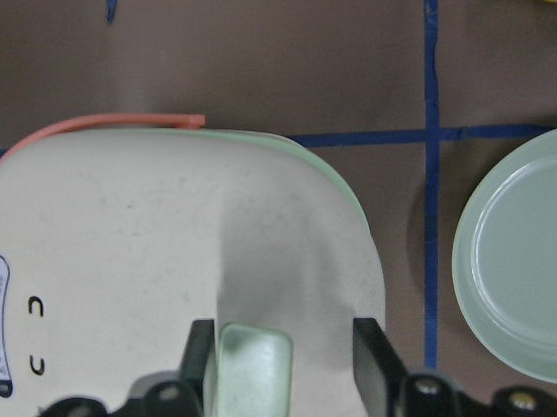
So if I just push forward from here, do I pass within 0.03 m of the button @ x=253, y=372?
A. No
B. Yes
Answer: B
